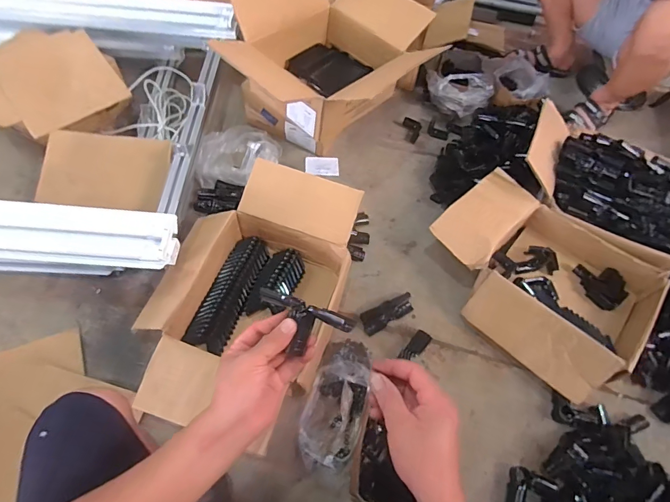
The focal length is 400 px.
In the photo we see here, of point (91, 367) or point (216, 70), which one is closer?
point (91, 367)

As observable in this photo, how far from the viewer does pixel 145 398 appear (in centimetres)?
73.9

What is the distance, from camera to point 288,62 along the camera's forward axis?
3.877ft

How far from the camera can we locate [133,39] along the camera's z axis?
1.209 meters

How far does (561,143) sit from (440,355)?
0.622m

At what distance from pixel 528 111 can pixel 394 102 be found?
42.5 cm

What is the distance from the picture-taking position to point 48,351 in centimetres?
87.8

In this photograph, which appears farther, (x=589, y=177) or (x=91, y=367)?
(x=589, y=177)

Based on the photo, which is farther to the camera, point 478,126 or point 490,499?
point 478,126

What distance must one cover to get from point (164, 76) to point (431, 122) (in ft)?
2.779

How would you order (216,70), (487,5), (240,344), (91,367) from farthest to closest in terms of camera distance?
(487,5) → (216,70) → (91,367) → (240,344)

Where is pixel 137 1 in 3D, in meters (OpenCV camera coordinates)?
(-0.566, -0.716, 1.158)

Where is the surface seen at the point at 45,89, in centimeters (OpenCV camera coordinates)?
(-76.0, -42.6, 106.1)

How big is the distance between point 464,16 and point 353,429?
1.231 metres

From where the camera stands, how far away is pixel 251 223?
94.9 centimetres

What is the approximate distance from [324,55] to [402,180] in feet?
1.441

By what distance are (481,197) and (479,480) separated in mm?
606

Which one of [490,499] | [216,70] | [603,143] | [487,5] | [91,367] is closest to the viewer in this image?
[490,499]

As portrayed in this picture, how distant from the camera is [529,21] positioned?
1.638m

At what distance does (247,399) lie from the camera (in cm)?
43.0

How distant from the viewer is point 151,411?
72.9 cm

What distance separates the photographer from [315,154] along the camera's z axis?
46.90 inches

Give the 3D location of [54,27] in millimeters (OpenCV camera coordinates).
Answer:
(-842, -672, 1213)
